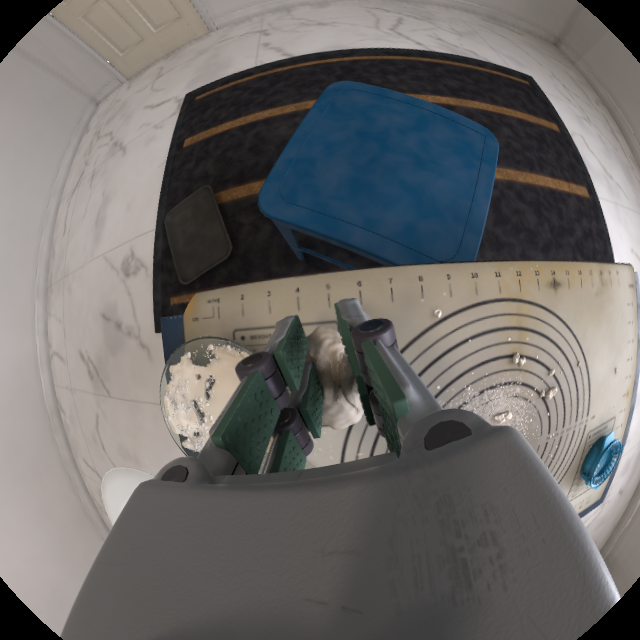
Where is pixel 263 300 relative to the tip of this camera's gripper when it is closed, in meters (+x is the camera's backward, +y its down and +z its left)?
(-0.079, -0.039, 0.053)

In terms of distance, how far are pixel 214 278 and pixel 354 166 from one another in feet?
1.685

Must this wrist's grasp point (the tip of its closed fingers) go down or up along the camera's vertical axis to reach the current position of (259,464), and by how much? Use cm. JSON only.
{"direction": "down", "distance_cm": 2.2}

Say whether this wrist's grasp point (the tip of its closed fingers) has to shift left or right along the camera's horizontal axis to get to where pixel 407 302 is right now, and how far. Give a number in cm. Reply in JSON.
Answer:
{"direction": "right", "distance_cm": 6.5}

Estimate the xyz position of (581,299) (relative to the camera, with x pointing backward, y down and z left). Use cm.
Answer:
(-15.8, -2.2, -28.1)

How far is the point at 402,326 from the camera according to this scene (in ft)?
0.623

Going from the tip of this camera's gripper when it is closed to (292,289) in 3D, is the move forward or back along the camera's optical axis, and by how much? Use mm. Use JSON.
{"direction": "forward", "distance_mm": 76}

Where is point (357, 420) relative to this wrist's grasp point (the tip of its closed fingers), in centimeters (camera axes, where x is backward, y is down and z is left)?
(-1.2, 3.8, -1.8)

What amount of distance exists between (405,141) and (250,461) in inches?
16.56

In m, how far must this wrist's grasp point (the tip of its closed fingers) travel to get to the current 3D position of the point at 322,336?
0.021

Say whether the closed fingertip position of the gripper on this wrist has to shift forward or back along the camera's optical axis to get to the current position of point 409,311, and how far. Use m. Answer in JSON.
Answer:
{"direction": "forward", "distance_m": 0.062}

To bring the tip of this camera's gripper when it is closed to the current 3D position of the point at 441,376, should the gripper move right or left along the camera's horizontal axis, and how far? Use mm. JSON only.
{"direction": "right", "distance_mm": 96}

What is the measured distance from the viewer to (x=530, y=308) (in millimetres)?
171

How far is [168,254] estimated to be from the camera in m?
0.693

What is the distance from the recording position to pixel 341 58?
59.9cm

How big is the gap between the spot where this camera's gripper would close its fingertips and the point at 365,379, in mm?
39

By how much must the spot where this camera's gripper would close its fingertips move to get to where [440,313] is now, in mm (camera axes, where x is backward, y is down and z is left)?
(-55, -27, -92)

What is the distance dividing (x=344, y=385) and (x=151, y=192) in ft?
3.410

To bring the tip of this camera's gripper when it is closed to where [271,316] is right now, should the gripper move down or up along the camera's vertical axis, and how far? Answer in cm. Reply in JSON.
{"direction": "up", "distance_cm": 2.5}

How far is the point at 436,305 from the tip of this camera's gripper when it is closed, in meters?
0.112
